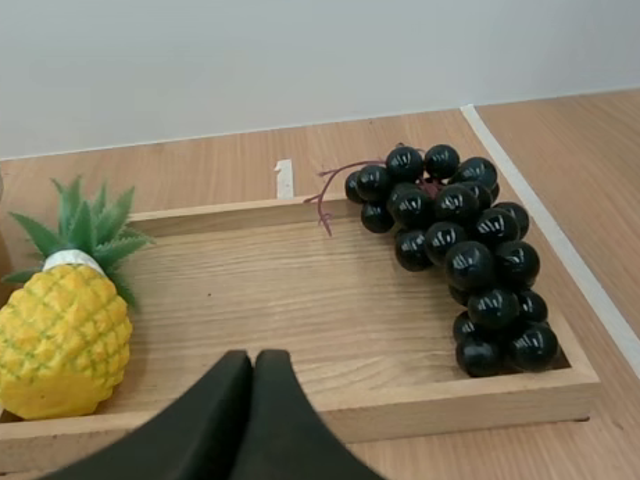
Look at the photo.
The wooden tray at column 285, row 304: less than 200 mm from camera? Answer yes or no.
no
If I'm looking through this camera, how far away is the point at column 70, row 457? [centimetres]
Roughly 23.2 cm from the viewpoint.
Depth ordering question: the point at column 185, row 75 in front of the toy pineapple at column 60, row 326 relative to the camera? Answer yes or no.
no
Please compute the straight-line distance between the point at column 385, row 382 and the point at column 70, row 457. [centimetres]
Around 14.1 cm, point to point.
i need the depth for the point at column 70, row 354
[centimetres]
That's 21.2 cm.
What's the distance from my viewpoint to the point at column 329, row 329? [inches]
Somewhere near 10.8 in.
